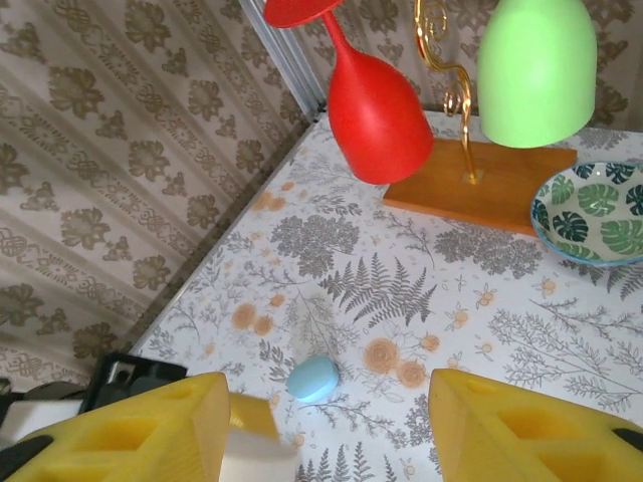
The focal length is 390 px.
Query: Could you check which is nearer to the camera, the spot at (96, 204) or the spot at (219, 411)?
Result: spot at (219, 411)
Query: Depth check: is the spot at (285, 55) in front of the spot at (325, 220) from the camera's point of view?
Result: no
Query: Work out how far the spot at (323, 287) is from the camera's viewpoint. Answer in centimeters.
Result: 53.2
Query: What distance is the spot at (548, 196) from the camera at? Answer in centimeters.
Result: 41.5
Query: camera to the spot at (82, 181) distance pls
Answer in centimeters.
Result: 56.7
